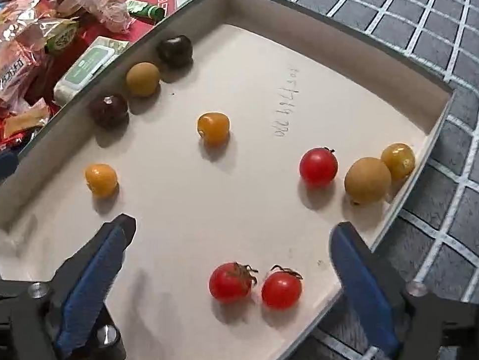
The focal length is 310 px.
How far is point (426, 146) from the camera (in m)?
0.16
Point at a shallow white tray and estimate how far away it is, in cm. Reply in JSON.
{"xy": [333, 104], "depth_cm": 19.9}
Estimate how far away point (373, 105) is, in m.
0.19
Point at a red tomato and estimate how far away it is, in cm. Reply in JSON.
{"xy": [318, 165], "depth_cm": 16.3}
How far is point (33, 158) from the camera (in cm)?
19.7
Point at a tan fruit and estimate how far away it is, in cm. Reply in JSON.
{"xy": [368, 180], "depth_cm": 15.1}
